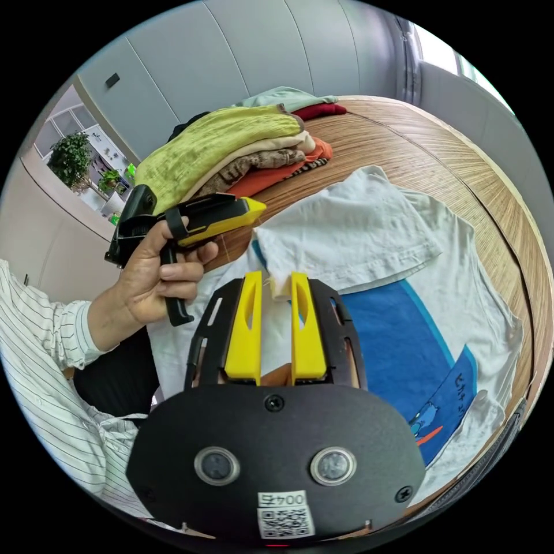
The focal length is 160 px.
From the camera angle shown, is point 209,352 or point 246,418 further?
point 209,352

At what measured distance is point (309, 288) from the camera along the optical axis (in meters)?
0.101

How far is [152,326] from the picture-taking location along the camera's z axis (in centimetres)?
21.0

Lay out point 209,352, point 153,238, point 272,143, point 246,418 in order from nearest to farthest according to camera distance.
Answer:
point 246,418 → point 209,352 → point 153,238 → point 272,143

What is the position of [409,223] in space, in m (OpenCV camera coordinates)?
(0.186, -0.082, 0.176)

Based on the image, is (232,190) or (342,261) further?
(232,190)

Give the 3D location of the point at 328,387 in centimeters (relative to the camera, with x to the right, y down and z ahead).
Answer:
(1.8, 3.8, 4.8)

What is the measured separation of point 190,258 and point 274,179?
204 millimetres

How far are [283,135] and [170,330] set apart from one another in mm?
352

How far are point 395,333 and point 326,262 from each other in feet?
0.387

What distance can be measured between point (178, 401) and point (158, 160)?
414mm

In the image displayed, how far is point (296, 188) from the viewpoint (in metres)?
0.259

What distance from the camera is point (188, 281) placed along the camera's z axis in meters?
0.160

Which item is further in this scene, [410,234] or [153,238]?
[410,234]

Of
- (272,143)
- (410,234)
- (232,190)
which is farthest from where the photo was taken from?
(232,190)

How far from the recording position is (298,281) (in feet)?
0.351

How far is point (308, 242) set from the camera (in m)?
0.194

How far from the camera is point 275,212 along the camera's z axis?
245mm

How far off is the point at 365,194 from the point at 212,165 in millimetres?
228

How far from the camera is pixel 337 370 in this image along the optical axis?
58mm

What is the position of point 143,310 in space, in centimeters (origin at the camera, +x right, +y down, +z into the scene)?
(-14.6, 3.2, 13.7)

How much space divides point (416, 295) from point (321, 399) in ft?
0.644

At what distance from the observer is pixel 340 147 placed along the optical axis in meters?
0.287
